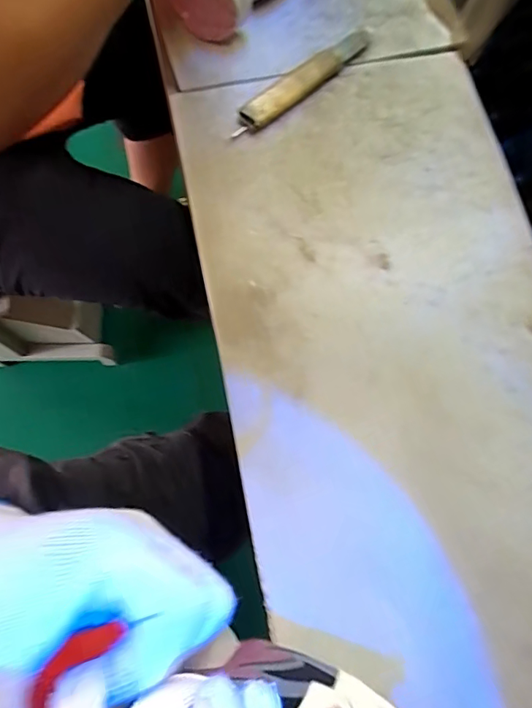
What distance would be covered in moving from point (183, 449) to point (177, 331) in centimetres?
58.1

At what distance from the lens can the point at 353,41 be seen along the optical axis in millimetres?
481

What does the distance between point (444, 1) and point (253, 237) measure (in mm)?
339

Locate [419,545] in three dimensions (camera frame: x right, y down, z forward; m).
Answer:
(0.117, 0.146, 0.367)

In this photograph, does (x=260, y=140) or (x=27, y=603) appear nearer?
(x=27, y=603)

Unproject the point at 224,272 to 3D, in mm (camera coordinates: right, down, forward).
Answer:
(-36, -71, 419)

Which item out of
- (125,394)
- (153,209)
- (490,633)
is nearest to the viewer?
(490,633)

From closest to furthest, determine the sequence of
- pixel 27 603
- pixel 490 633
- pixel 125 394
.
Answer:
pixel 27 603
pixel 490 633
pixel 125 394

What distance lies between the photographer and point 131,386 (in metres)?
1.171

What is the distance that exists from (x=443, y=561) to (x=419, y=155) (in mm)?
359

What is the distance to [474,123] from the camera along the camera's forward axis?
46.2cm

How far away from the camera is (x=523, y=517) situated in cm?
37.2

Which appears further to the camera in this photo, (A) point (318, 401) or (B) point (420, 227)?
(B) point (420, 227)

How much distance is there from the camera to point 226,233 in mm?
436

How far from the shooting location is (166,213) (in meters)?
0.488

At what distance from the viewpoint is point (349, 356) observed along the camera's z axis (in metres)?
0.397

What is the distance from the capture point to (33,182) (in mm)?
482

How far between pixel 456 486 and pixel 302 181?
0.295 m

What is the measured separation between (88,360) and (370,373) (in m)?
0.873

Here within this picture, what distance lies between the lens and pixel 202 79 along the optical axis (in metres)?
0.460

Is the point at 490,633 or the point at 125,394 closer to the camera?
the point at 490,633

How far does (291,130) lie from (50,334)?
74.4 cm

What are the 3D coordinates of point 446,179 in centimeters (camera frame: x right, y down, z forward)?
(16.8, -16.3, 45.0)
